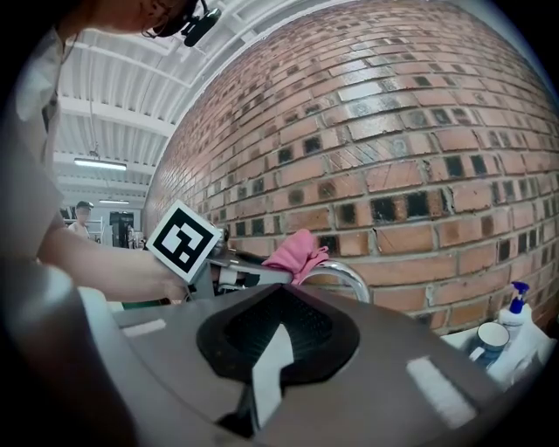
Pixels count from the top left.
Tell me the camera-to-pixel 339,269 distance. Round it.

18 centimeters

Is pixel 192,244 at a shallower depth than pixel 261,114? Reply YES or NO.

YES

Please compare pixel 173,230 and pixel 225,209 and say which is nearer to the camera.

Pixel 173,230

